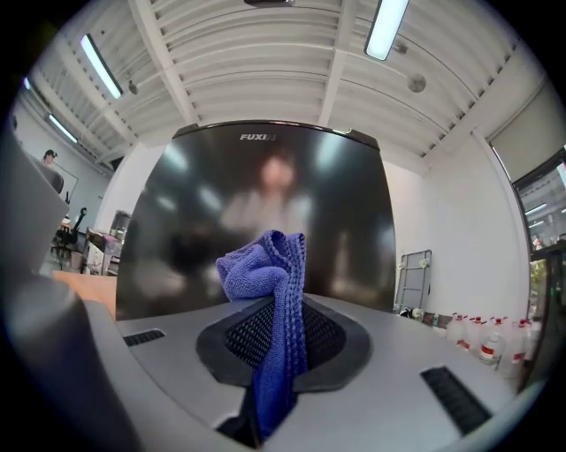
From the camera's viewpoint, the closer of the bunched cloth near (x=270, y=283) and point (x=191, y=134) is the bunched cloth near (x=270, y=283).
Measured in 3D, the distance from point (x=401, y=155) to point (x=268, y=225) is 259.2 centimetres.
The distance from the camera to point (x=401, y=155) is 158.5 centimetres.
